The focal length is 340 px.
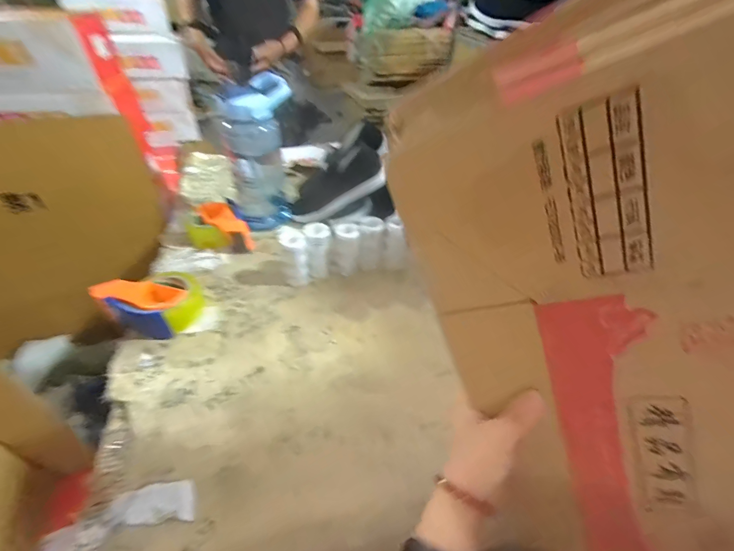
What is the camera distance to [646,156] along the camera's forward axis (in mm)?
168

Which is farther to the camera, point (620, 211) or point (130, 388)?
point (130, 388)

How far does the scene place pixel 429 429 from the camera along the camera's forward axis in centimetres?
47.1

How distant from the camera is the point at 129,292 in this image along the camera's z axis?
0.55 metres

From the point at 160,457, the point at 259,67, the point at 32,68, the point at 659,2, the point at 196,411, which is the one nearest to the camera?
the point at 659,2

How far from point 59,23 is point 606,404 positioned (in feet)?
2.94

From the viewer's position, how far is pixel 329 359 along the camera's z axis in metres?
0.53

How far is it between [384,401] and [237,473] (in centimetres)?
20.5

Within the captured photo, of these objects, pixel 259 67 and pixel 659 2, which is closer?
pixel 659 2

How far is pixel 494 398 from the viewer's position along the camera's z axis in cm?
27.5

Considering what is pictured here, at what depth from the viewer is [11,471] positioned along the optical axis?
1.270ft

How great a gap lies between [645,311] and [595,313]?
25 mm

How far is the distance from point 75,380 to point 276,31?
5.325 feet

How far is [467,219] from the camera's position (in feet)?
0.70

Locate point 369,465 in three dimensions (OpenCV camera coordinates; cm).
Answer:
(0.4, 24.7, 44.5)

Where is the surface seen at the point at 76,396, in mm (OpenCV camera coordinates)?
(-662, 276, 781)

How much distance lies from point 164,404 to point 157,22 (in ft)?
5.14

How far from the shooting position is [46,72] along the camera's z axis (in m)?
0.61

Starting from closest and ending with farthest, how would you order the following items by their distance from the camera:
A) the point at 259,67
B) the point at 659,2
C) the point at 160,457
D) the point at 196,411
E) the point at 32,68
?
1. the point at 659,2
2. the point at 160,457
3. the point at 196,411
4. the point at 32,68
5. the point at 259,67

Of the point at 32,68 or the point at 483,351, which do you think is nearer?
the point at 483,351

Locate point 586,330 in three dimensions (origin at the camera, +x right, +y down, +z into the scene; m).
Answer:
(0.144, 0.036, 0.224)

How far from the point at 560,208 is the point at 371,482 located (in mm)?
401

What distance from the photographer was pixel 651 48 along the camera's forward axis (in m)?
0.16
